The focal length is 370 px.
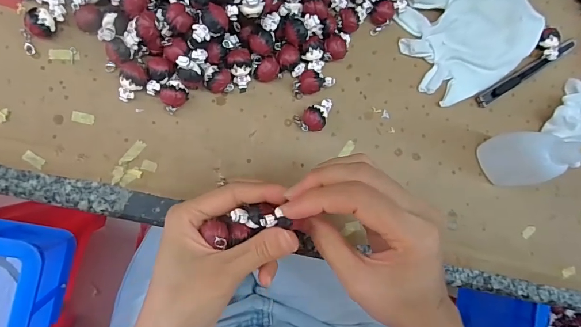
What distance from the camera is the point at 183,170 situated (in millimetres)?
282

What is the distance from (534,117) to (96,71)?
1.269ft

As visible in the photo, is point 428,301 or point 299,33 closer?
point 428,301

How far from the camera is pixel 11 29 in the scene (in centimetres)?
25.8

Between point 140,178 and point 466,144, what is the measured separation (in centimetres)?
28.2

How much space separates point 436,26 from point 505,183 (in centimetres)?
14.6

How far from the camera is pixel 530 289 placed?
1.184 feet

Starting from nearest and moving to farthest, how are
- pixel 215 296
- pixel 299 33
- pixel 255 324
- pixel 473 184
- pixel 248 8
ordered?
pixel 215 296 → pixel 248 8 → pixel 299 33 → pixel 473 184 → pixel 255 324

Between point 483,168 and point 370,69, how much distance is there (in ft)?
0.44

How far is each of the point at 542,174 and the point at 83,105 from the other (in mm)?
353

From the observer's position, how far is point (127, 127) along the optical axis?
27.3 cm

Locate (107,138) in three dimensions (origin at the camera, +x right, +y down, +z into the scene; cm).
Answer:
(-14.0, -1.9, 27.0)

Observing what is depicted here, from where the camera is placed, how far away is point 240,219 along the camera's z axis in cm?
23.3

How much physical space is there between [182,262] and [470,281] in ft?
0.87

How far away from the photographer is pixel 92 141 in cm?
26.8

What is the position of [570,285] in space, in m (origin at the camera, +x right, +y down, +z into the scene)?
(0.258, 0.113, 0.364)

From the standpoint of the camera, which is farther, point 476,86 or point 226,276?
point 476,86

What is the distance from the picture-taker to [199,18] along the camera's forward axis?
0.826 feet

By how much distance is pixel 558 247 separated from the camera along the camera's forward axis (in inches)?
14.11

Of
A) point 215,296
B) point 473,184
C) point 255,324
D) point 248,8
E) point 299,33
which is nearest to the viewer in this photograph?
point 215,296

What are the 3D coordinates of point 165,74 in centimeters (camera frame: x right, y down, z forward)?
(-9.3, -6.6, 26.7)

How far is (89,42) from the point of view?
26.8cm

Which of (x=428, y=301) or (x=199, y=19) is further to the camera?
(x=199, y=19)
